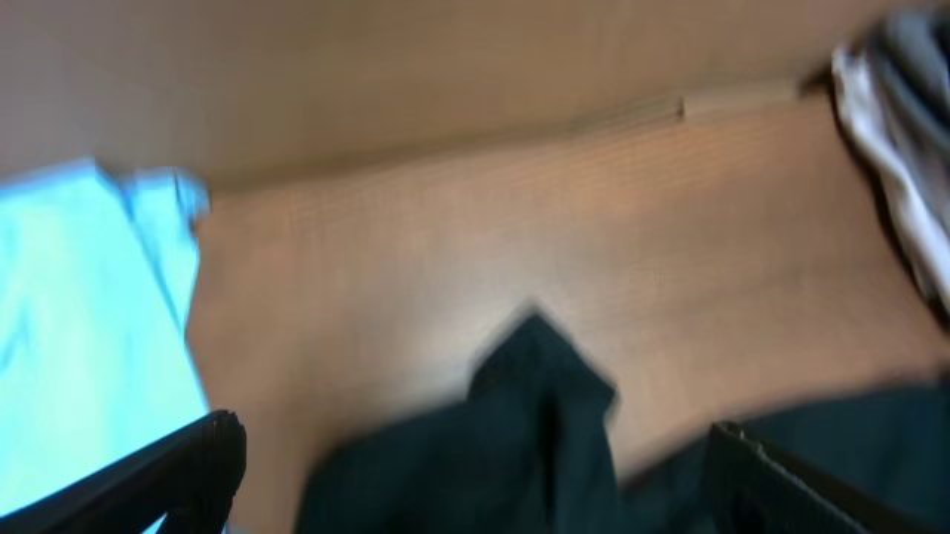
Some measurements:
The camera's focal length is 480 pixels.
Which way is the dark cloth at 496,466 from the fingertips, left or right, and how far (millimeters)?
14 mm right
What's the gripper-frame vertical offset between the gripper's line and the dark cloth at 496,466 (millimeters)?
188 mm down
How far ahead of the fingertips, in the direction they point, is the dark cloth at 496,466 (millimeters)?
159 mm
